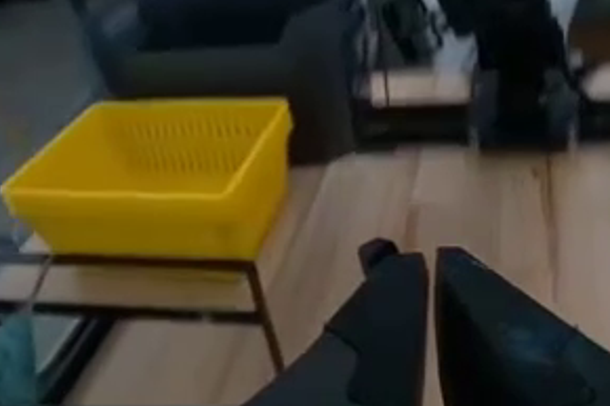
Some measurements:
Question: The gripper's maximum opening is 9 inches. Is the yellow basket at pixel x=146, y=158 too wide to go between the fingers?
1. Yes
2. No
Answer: 2. No

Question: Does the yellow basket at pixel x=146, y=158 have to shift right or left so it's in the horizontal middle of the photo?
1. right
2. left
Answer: 1. right

